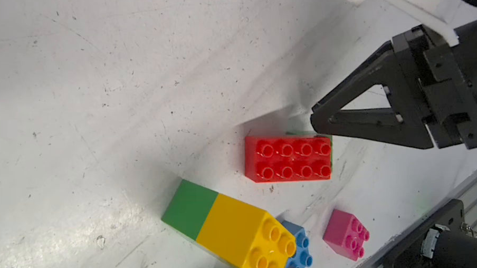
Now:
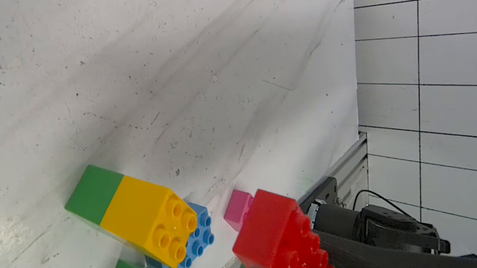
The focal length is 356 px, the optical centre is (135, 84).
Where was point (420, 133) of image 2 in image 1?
out of view
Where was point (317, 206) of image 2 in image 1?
[437, 232]
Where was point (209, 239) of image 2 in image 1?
[307, 261]
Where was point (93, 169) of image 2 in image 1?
[187, 184]
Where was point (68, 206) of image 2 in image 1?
[164, 218]
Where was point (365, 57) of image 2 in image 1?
out of view
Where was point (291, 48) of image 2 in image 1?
hidden
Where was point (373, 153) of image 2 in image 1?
out of view
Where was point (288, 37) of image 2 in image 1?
hidden
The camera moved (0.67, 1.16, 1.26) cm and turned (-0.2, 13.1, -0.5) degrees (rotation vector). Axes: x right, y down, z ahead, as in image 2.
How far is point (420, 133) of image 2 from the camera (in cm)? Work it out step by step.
Match in image 1: out of view, so can't triangulate
Depth ~ 62.5 cm
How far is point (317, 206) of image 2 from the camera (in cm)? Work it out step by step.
Match in image 1: (437, 232)
Lens distortion: small, but non-square pixels can throw off triangulation
Depth ~ 50.6 cm
